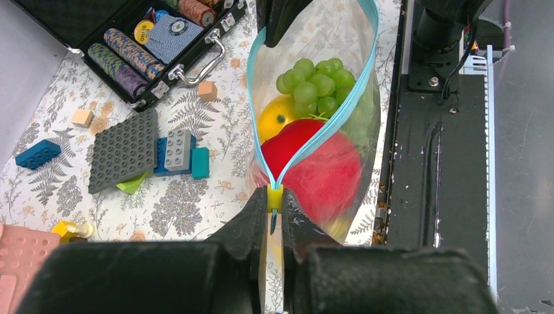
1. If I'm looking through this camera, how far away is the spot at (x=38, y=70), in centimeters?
Roughly 60.7 centimeters.
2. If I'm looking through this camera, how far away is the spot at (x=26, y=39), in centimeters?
Roughly 57.9 centimeters.
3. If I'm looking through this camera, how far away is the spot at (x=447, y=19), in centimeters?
Roughly 36.2 centimeters.
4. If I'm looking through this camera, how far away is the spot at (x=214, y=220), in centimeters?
Roughly 42.9 centimeters.
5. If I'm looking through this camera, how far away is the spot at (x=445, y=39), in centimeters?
Roughly 41.1 centimeters.
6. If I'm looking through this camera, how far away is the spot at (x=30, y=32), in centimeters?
Roughly 58.5 centimeters.
